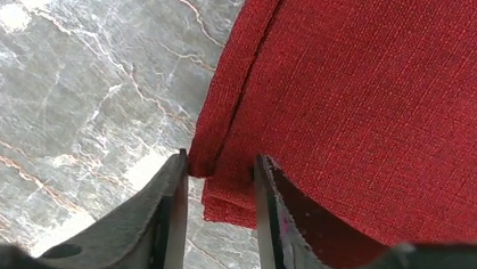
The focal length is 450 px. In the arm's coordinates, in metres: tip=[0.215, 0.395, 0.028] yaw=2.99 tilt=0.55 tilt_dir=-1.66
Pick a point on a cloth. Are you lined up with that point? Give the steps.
Cloth: at (406, 58)
Spot straight below the gripper: (221, 156)
Gap right in the image: about 0.060 m
Gap up in the image: about 0.035 m
Image right, in the arm's axes = (cos(yaw), sin(yaw)) = (cos(2.99), sin(2.99)) = (-0.989, 0.151)
Image up, in the arm's axes = (-sin(yaw), cos(yaw)) = (-0.151, -0.989)
Move = gap right * image right + gap up * image up = 0.060 * (-0.989, 0.151) + 0.035 * (-0.151, -0.989) = (-0.065, -0.026) m
Target = tip + move = (0.215, 0.395) + (-0.065, -0.026) = (0.150, 0.369) m
Distance to move = sqrt((-0.065)^2 + (-0.026)^2) = 0.070 m
Lined up (within 0.02 m)? 0.070 >= 0.02, so no
